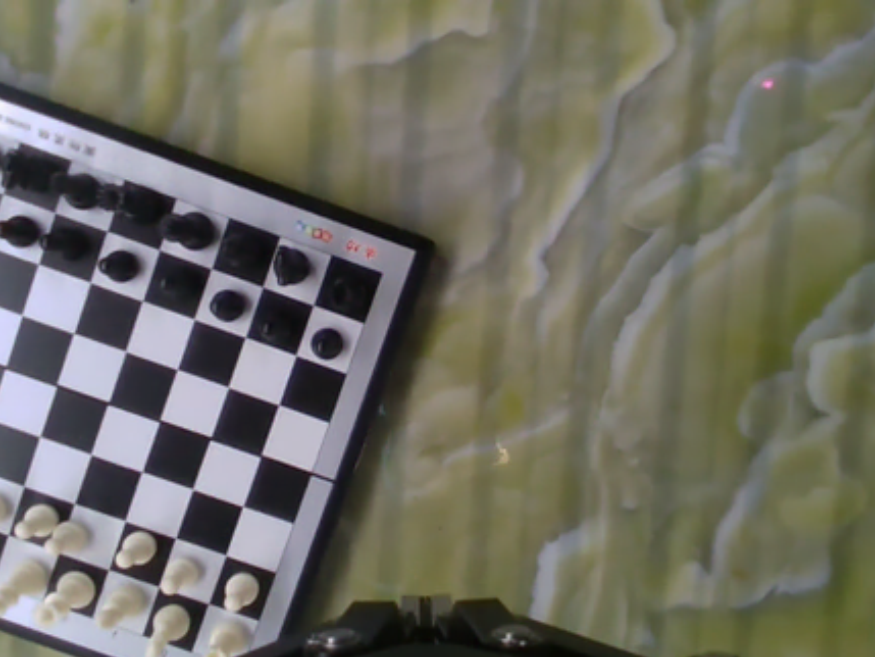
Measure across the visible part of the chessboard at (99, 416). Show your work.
Physical size ≈ 21.4 cm
Edges: (23, 636), (191, 156)
Size in pixels = √((191 - 23)² + (636 - 156)²) = 509 px
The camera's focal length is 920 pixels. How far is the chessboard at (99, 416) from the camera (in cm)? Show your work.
Distance from the camera = focal length · physical size / size in pixels = 920 · 21.4 / 509 = 38.7 cm
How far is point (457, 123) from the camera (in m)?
0.389
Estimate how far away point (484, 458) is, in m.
0.403
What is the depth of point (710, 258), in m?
0.394
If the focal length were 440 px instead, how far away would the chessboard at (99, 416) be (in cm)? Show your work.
Distance from the camera = focal length · physical size / size in pixels = 440 · 21.4 / 509 = 18.5 cm
